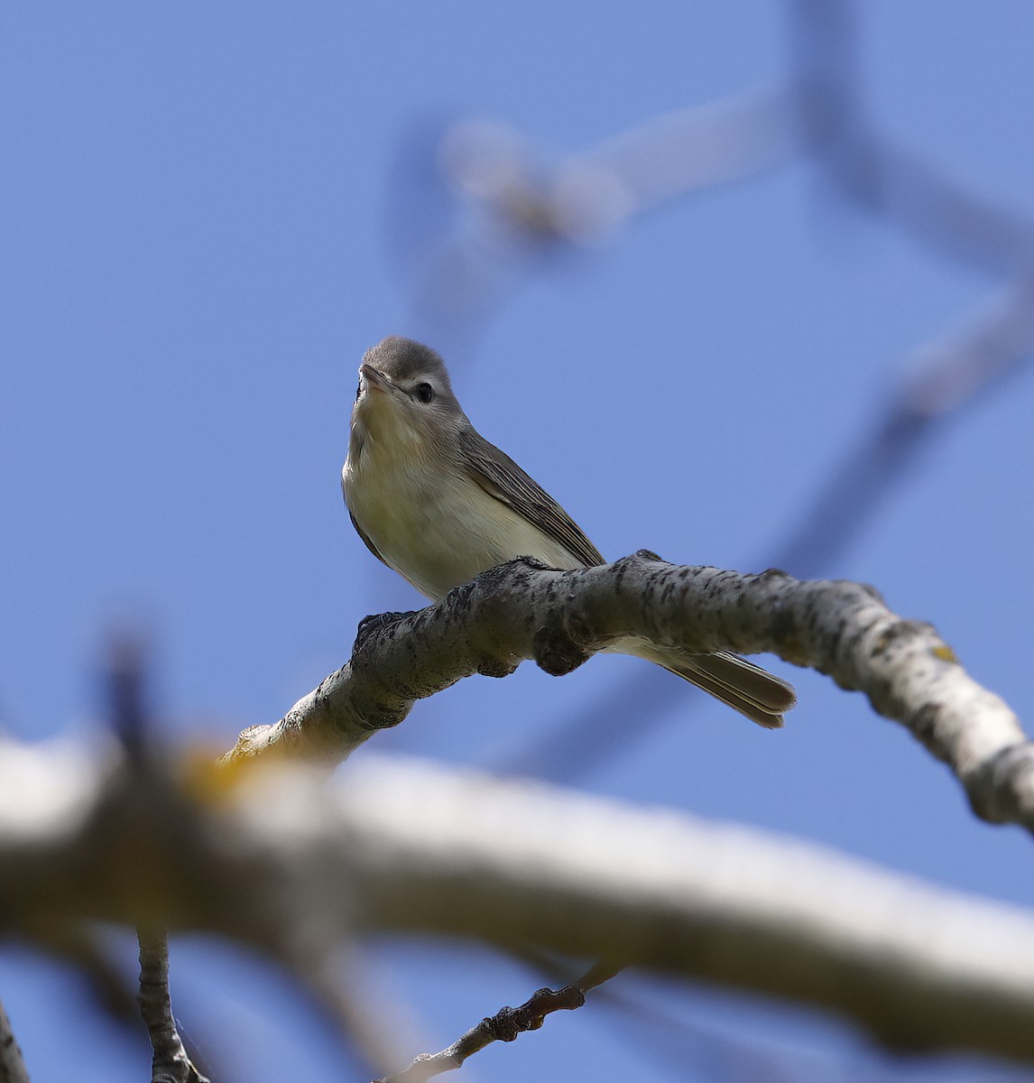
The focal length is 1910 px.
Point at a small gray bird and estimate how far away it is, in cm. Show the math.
Location: (484, 511)
Endpoints: (354, 413), (776, 726)
Span in the image = √((776 − 354)² + (726 − 413)²) = 525 px
Real span ≈ 10.3 cm
Depth = focal length × real span ÷ span in the image = 1910 × 10.3 ÷ 525 = 37.5 cm
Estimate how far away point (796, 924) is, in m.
0.174
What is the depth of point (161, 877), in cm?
16.7
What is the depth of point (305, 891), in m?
0.167
